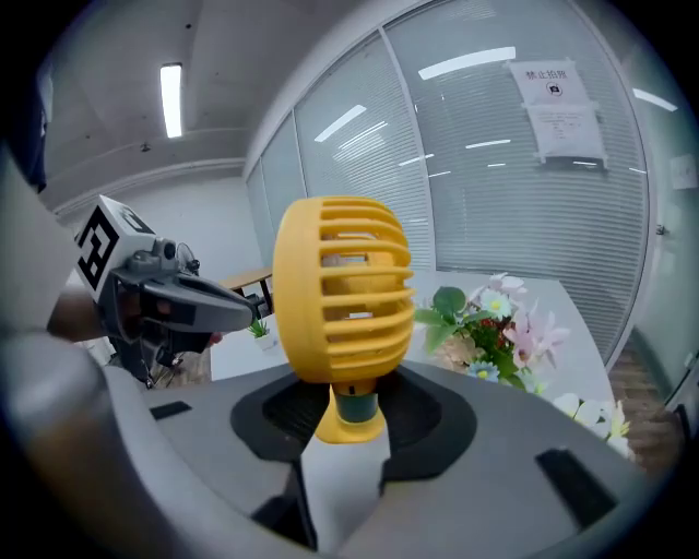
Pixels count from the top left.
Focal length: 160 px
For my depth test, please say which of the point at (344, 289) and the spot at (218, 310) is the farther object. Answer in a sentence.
Of the two, the point at (344, 289) and the spot at (218, 310), the farther is the spot at (218, 310).
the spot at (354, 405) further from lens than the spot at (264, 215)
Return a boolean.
false
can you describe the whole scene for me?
a yellow handheld-style fan is held up close to the camera, in front of white tabletops with artificial-looking flowers on the right. another gripper with a black and white marker cube is on the left. behind them are glass partitions with blinds, a paper sign with a camera symbol, and bright ceiling lights.
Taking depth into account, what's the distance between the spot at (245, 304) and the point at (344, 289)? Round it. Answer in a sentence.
The distance of the spot at (245, 304) from the point at (344, 289) is about 5 inches.
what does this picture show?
a fisheye view of a gripper holding a small yellow fan in an office-like room, with flowers on a white table behind it.
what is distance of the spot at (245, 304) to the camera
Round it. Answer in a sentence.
Relative to the camera, the spot at (245, 304) sits at a depth of 6 inches.
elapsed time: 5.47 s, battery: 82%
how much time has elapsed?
5.47 s
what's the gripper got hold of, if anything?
it's holding a small yellow fan.
